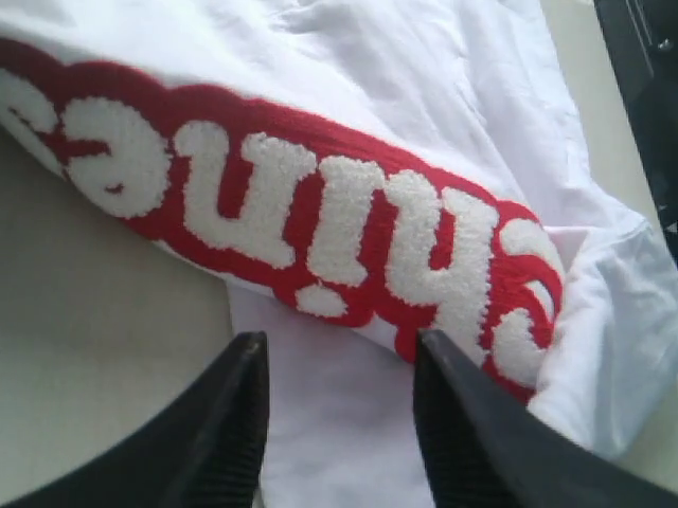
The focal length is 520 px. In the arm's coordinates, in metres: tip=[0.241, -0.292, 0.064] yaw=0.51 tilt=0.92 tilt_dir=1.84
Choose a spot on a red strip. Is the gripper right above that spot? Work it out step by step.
Red strip: at (319, 212)
Where the gripper would land: (271, 428)
Error right in the image ≈ 0.003 m
Error up in the image ≈ 0.066 m
Image right, in the arm's axes = (cos(yaw), sin(yaw)) = (cos(0.51), sin(0.51)) = (0.873, 0.488)
Image up, in the arm's axes = (-sin(yaw), cos(yaw)) = (-0.488, 0.873)
Move = error right × image right + error up × image up = 0.003 × (0.873, 0.488) + 0.066 × (-0.488, 0.873) = (-0.030, 0.059) m
Goal = tip + move = (0.241, -0.292) + (-0.030, 0.059) = (0.211, -0.233) m
Length of the move = √((-0.030)² + 0.059²) = 0.066 m
Lined up (within 0.02 m)? 0.066 ≥ 0.02, so no
